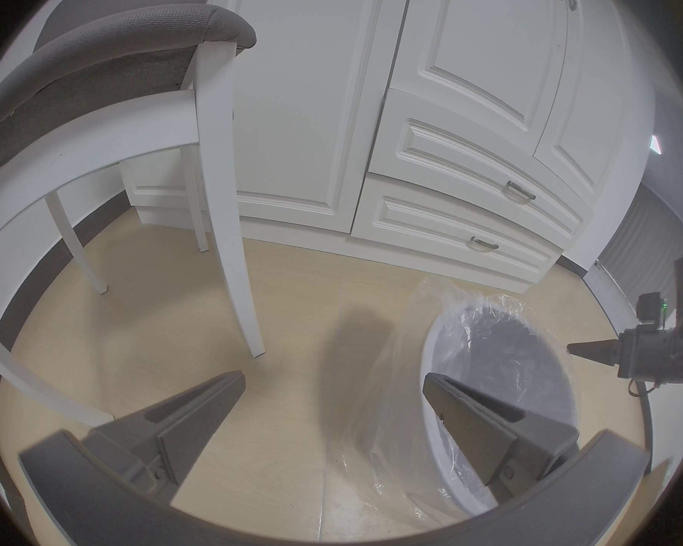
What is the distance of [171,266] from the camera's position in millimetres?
429

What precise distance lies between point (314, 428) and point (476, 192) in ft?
1.989

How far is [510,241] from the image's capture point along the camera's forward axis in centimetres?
50.9

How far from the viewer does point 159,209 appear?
19.56 inches

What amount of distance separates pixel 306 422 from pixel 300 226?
1.540 feet

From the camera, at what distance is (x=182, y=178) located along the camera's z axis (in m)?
0.430

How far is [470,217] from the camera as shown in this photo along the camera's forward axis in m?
0.474

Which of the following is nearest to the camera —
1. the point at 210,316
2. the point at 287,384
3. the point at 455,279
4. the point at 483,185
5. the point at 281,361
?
the point at 287,384

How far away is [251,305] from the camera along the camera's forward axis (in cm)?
24.1

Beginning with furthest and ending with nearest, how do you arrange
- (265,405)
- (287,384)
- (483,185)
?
(483,185) > (287,384) > (265,405)

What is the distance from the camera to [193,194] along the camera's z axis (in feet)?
1.278

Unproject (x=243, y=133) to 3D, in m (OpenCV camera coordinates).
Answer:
(-0.219, -0.321, 0.365)

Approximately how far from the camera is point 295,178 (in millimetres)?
442

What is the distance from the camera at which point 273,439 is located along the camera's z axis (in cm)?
23.8

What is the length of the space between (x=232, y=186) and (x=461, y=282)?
72.1 cm

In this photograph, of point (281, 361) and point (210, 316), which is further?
point (210, 316)

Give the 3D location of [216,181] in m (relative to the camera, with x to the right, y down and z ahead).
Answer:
(-0.095, -0.072, 0.127)

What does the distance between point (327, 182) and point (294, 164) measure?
0.287ft

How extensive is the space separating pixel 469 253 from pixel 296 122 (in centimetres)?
58.9

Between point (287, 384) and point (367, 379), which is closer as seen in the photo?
point (287, 384)

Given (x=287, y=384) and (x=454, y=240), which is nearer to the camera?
(x=287, y=384)

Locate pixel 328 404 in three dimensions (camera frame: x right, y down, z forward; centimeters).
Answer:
(-2.1, 22.6, 30.0)

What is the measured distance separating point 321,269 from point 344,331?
0.200 meters
